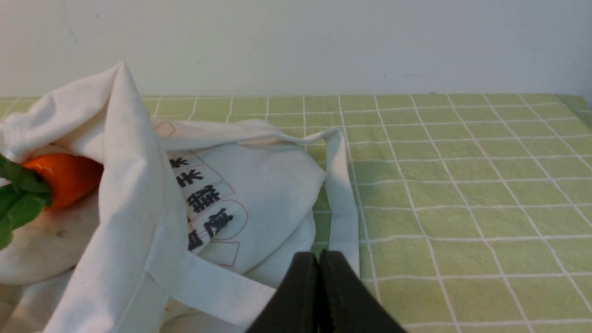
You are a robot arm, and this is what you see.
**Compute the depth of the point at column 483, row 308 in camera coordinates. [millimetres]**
Approximately 280 mm.

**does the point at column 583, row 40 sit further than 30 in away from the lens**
no

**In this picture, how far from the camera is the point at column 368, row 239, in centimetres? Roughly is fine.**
Somewhere near 33 cm.

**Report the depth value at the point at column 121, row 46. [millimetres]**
Estimated at 486 mm.

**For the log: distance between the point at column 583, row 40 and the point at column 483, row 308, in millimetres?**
Around 386 mm.

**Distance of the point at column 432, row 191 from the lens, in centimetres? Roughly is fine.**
38 cm or so.

